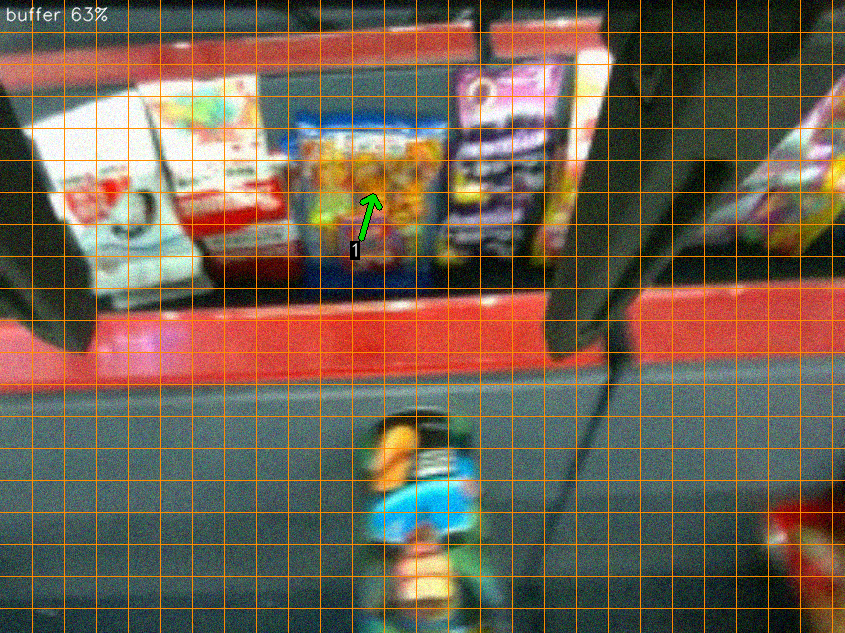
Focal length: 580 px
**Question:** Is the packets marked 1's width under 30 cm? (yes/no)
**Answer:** Yes.

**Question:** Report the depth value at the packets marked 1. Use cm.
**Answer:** 66.8

